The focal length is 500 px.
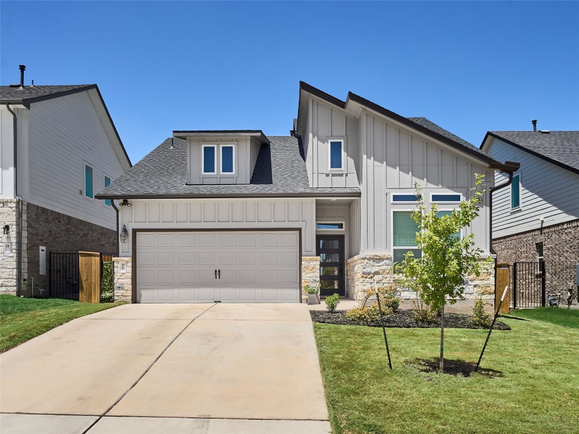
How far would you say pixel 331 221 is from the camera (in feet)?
57.2

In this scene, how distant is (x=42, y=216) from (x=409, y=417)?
15.6 metres

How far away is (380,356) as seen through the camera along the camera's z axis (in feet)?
28.8

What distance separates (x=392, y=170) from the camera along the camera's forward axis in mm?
15320

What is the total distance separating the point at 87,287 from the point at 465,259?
1226cm

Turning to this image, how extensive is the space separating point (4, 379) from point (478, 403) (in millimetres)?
7222

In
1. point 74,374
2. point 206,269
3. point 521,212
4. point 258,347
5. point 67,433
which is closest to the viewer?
point 67,433

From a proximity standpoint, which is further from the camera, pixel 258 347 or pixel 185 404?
pixel 258 347

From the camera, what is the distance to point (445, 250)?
313 inches

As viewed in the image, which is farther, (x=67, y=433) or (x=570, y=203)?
(x=570, y=203)

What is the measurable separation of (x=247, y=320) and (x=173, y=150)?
921 cm

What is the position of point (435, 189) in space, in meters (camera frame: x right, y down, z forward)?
(4.46, -0.84, 15.26)

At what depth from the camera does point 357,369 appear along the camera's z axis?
320 inches

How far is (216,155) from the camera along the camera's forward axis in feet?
54.7

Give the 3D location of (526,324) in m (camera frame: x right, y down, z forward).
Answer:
(5.86, 2.66, 12.29)

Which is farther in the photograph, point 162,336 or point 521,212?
point 521,212

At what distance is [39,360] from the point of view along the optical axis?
8.98m

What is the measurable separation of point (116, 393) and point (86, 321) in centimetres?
524

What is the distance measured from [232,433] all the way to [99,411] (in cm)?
198

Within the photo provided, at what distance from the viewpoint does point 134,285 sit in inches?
618

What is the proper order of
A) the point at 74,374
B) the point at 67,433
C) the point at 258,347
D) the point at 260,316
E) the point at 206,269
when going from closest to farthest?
the point at 67,433, the point at 74,374, the point at 258,347, the point at 260,316, the point at 206,269

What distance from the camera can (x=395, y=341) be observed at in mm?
9969

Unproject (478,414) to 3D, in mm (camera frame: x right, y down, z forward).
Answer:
(2388, 2495, 6285)
